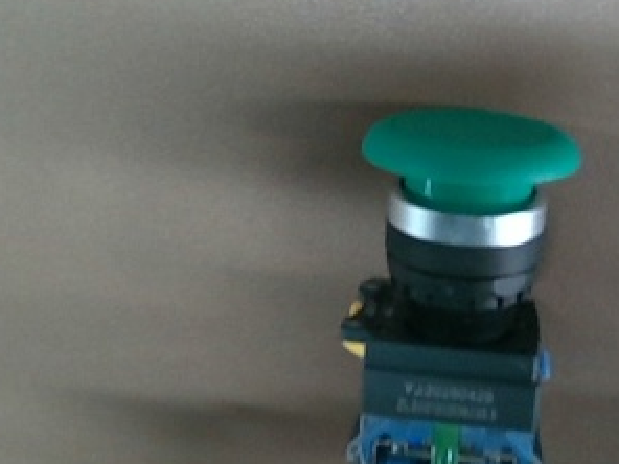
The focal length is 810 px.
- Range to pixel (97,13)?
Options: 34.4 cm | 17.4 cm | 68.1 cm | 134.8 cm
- 17.4 cm
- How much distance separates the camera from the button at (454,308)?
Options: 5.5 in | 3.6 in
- 5.5 in
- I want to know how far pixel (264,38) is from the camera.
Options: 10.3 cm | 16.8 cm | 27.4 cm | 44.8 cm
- 16.8 cm
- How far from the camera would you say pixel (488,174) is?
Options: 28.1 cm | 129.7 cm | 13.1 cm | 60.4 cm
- 13.1 cm
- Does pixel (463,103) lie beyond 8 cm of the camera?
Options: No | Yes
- Yes
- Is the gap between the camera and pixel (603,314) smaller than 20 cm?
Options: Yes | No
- Yes
